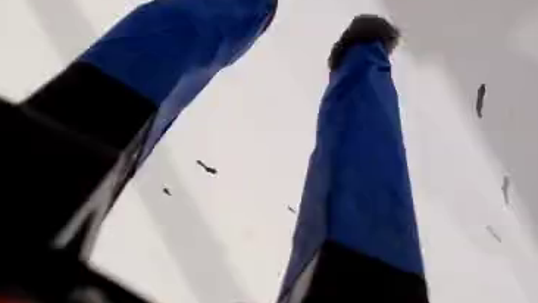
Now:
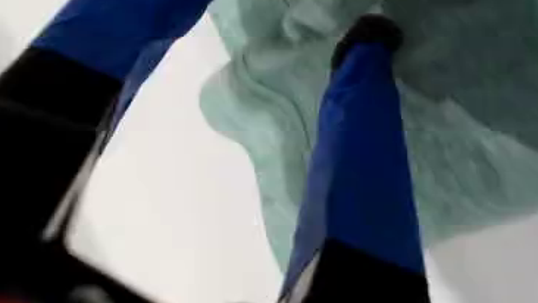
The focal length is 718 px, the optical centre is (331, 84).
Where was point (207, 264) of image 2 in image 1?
out of view
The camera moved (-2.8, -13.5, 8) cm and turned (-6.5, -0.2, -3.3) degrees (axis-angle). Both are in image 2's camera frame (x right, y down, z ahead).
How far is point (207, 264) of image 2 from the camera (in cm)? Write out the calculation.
Match in image 1: out of view, so can't triangulate
Estimated depth: about 21.2 cm
